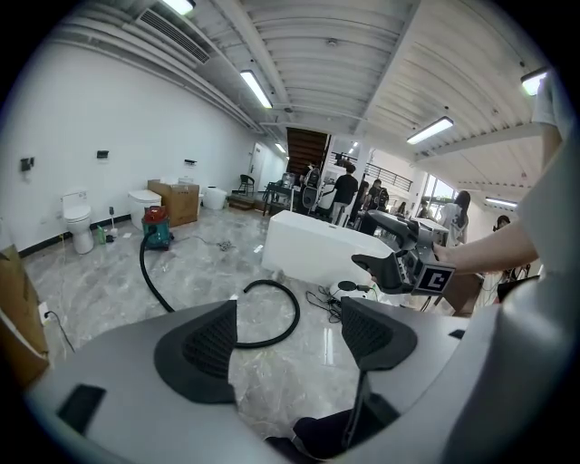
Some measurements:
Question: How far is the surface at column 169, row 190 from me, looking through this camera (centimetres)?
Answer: 156.4 centimetres.

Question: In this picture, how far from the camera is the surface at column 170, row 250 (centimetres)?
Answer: 130.1 centimetres.

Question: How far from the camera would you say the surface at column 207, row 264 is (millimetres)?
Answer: 1313 millimetres.

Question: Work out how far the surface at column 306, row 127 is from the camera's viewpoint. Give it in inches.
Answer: 128.6 inches.

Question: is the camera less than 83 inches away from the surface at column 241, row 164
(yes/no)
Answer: No.

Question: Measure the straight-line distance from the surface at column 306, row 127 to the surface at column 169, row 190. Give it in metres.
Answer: 3.679 metres.

